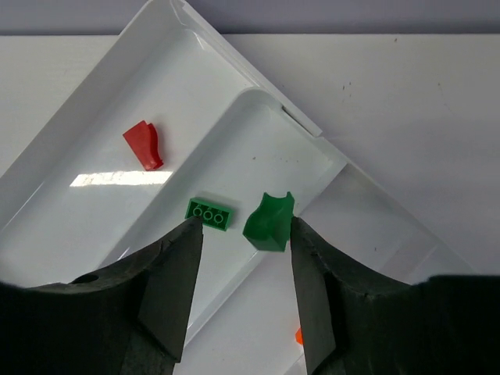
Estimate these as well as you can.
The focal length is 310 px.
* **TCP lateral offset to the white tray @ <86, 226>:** 13 cm left
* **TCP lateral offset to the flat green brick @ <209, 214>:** 3 cm left
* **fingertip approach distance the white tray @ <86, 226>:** 5 cm
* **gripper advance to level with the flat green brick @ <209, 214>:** 5 cm
